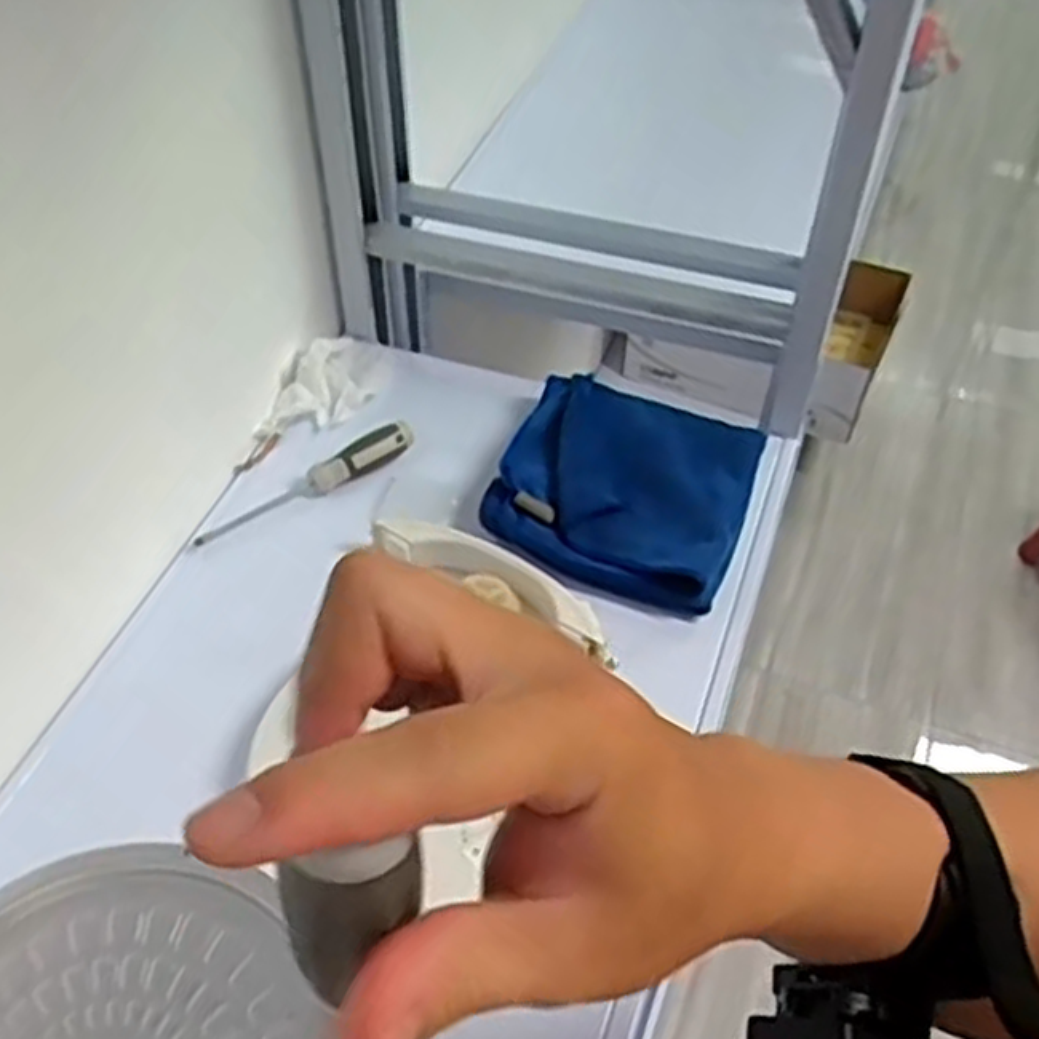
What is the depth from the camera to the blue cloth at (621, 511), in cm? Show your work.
Edge pixels: (501, 455), (741, 534)
True size parallel to the image plane ~ 18.5 cm
Apparent size = sqrt((741 - 501)**2 + (534 - 455)**2) = 253 px
Focal length ~ 1070 px
Depth = focal length * true size / apparent size = 1070 * 18.5 / 253 = 78.2 cm
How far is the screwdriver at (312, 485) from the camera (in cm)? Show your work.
Edge pixels: (191, 541), (412, 431)
True size parallel to the image plane ~ 18.9 cm
Apparent size = sqrt((412 - 191)**2 + (541 - 431)**2) = 247 px
Depth = focal length * true size / apparent size = 1070 * 18.9 / 247 = 81.9 cm
